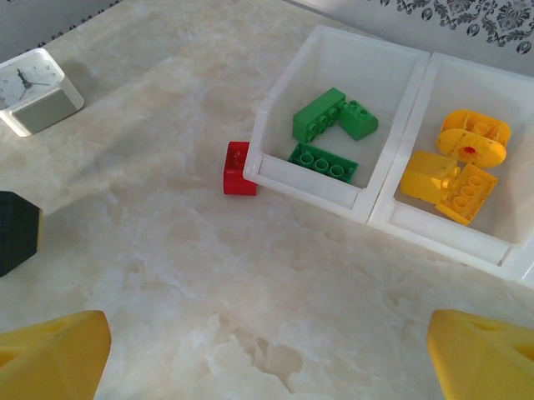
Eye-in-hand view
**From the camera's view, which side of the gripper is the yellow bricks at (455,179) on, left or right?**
right

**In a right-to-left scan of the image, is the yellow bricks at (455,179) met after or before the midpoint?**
before

